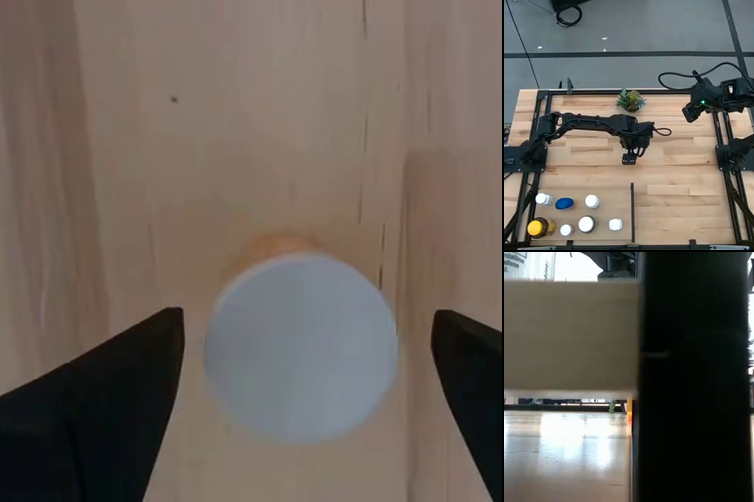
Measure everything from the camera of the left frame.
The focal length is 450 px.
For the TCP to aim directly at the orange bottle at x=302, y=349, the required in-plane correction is 0.4cm left and 0.4cm down.
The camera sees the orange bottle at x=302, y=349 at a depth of 11.1cm.
